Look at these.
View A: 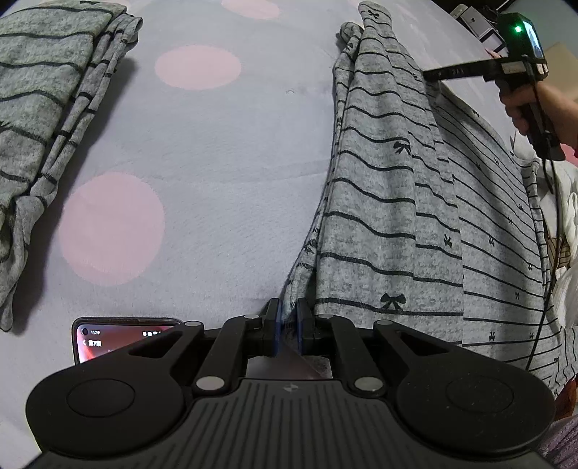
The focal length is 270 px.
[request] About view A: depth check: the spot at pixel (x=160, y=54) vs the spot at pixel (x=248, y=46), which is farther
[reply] the spot at pixel (x=248, y=46)
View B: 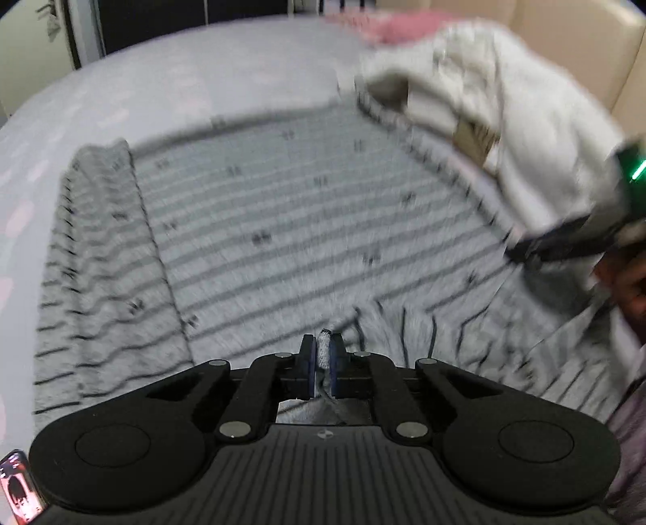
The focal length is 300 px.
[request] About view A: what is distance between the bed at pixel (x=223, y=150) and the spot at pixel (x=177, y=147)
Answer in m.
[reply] 0.032 meters
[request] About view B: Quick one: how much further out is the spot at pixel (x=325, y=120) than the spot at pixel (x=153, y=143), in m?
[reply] 0.073 meters
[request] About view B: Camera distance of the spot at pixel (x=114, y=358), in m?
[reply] 0.191 meters
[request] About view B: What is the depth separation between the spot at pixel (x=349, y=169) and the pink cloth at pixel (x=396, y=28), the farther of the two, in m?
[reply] 0.325 meters
